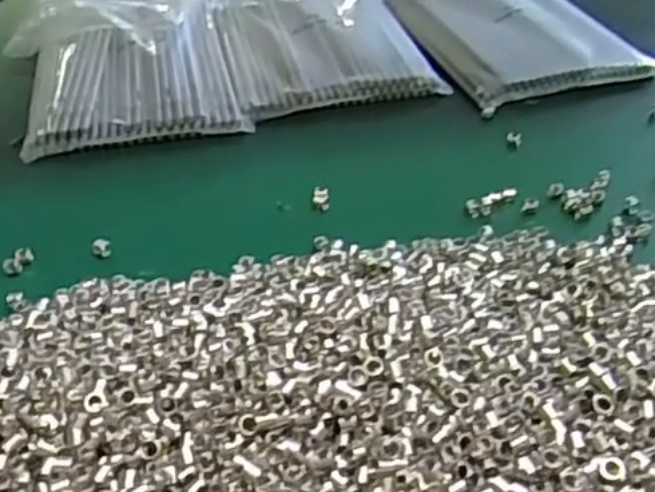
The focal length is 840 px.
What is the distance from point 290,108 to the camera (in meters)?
0.74

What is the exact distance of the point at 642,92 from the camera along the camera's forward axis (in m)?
0.76

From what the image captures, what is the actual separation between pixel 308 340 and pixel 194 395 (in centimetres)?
6.5

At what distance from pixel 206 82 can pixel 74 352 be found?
0.36m

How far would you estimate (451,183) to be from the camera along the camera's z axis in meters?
0.64

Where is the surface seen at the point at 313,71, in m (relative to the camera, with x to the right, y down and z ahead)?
(-0.013, -0.160, 0.771)

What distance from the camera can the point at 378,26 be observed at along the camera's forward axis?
0.82m

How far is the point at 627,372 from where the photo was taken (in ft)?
1.40

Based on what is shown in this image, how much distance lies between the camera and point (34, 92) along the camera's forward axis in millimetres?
777

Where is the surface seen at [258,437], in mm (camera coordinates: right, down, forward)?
(-33, 92, 405)

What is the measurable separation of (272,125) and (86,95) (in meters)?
0.17

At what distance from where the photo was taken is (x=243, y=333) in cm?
46.0

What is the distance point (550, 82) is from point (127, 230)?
0.39 m

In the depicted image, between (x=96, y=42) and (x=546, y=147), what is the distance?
0.45 m

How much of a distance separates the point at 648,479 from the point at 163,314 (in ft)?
0.92

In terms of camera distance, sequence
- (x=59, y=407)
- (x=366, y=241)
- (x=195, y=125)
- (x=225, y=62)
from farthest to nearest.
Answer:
(x=225, y=62), (x=195, y=125), (x=366, y=241), (x=59, y=407)

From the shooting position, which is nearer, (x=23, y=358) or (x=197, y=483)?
(x=197, y=483)

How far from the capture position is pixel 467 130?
2.331 feet

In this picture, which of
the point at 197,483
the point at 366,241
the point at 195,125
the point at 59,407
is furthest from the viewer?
the point at 195,125

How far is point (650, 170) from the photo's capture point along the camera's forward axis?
0.63 m

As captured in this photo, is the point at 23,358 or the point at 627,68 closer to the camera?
the point at 23,358

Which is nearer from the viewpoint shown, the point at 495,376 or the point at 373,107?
the point at 495,376

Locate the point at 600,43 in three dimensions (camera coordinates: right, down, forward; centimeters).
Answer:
(26.3, -19.5, 79.6)
